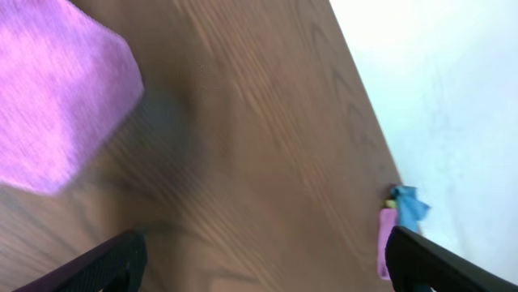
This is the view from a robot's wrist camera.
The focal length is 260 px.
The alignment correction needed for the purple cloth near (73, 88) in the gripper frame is 5in to the left and 1in up.
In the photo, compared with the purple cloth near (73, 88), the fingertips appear lower.
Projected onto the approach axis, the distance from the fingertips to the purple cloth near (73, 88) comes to 4in.
